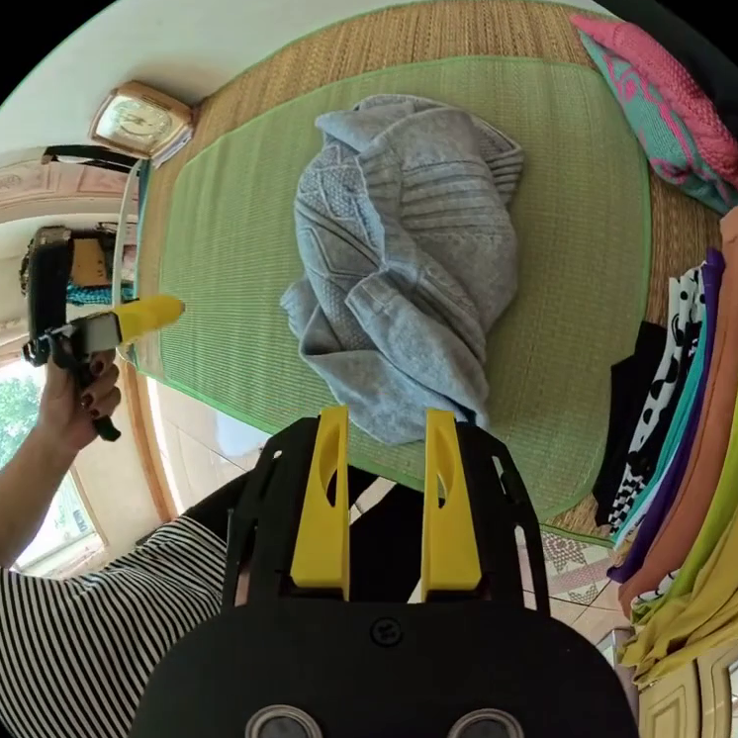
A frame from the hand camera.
(1) Is the spot at pixel (408, 321) less than 46 centimeters from the camera? Reply YES or NO.
Solution: YES
(2) For the log: distance between the spot at pixel (447, 306) and the spot at pixel (598, 385) (cm)?
Solution: 19.6
(3) As seen in the photo, which lies farther from the camera: the spot at pixel (568, 268) or the spot at pixel (149, 373)?
Solution: spot at pixel (149, 373)
(4) Guess how far the spot at pixel (221, 475) is from the lens. (in cm)
Solution: 169.0
(5) how far the spot at pixel (149, 373) from the spot at pixel (221, 475)
(in cm)
Solution: 114.2
(6) Can you measure the spot at pixel (568, 268) to the spot at pixel (448, 178) (cm)?
Solution: 16.2
